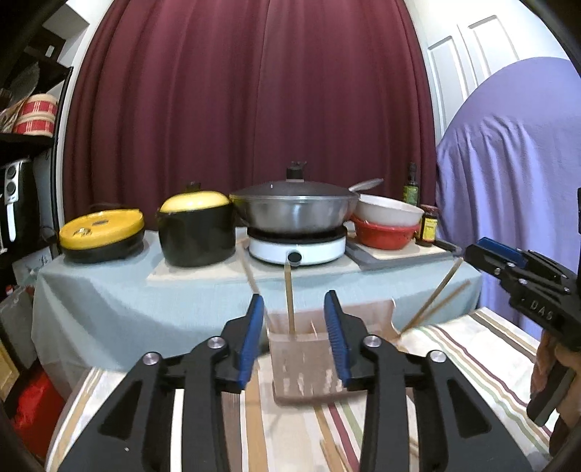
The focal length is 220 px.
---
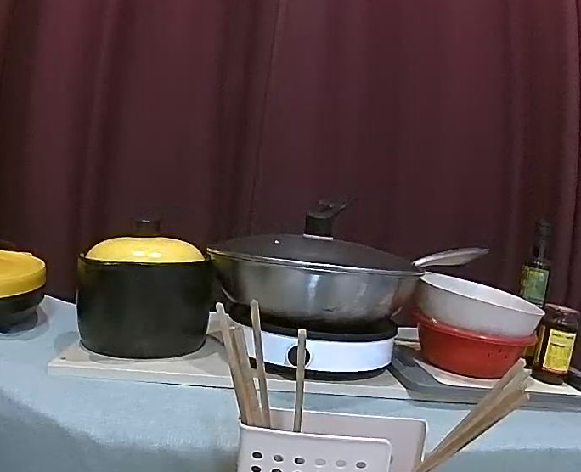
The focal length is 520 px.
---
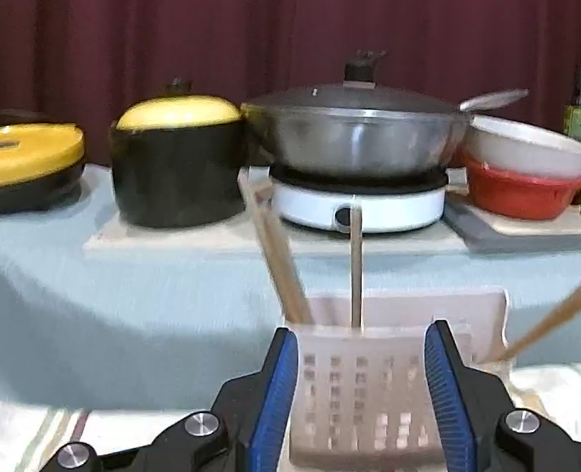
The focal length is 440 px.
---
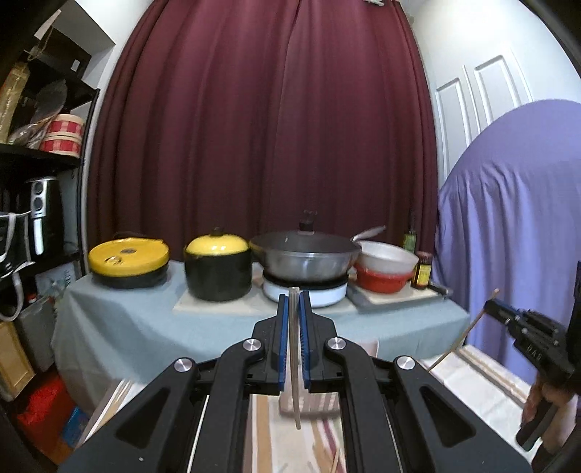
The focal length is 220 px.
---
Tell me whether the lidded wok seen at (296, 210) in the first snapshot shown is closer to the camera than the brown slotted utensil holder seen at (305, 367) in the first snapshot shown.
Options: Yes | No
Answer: No
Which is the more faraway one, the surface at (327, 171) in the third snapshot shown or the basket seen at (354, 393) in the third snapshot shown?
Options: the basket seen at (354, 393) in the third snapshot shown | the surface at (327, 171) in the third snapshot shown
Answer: the surface at (327, 171) in the third snapshot shown
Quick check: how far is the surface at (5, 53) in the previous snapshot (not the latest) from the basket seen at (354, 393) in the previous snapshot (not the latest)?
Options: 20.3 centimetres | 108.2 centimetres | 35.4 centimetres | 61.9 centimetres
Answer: 108.2 centimetres
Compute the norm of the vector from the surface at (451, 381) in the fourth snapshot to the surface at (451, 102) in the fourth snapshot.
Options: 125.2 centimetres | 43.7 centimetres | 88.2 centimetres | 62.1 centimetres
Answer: 125.2 centimetres
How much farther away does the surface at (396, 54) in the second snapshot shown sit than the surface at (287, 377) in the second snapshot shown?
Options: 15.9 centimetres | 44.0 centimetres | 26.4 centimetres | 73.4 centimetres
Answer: 44.0 centimetres
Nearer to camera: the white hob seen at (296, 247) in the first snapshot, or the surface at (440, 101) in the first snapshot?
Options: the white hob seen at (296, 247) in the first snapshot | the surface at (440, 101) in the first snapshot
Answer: the white hob seen at (296, 247) in the first snapshot
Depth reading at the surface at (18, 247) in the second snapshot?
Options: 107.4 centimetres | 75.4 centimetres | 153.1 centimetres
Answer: 107.4 centimetres
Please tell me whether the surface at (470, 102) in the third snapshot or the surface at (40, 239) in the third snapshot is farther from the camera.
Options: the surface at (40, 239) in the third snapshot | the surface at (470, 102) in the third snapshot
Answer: the surface at (470, 102) in the third snapshot
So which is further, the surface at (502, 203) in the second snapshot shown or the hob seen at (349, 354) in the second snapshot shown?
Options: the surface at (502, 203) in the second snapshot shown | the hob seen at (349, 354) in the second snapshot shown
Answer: the surface at (502, 203) in the second snapshot shown
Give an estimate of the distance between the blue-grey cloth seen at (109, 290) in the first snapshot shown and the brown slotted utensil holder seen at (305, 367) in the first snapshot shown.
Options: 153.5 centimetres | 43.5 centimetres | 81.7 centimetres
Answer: 43.5 centimetres
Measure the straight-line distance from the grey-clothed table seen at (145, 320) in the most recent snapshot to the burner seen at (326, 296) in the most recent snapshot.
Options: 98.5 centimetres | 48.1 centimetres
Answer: 48.1 centimetres
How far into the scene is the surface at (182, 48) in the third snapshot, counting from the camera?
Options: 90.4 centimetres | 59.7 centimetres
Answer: 90.4 centimetres
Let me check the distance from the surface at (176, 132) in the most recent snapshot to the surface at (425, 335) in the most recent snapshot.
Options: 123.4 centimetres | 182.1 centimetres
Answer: 123.4 centimetres
